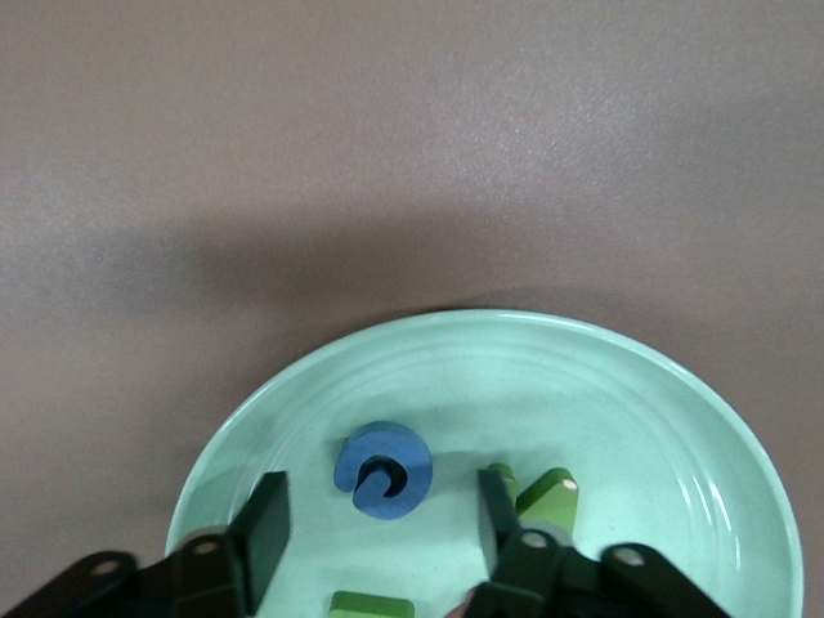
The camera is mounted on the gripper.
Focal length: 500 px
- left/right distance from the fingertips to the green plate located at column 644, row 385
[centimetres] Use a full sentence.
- Lining my fingers up with the green plate located at column 644, row 385 takes a sideways move of 8.0 centimetres right.
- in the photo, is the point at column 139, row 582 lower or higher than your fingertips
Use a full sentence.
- In the photo, the point at column 139, row 582 appears lower than the fingertips.
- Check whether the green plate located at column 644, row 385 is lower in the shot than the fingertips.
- No.
